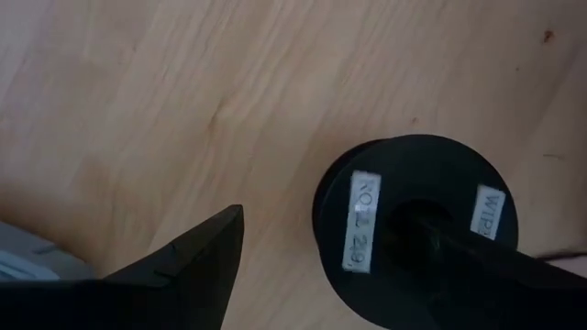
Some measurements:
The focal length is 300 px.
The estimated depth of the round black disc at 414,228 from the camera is 0.094 m.
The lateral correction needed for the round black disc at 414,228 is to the right.
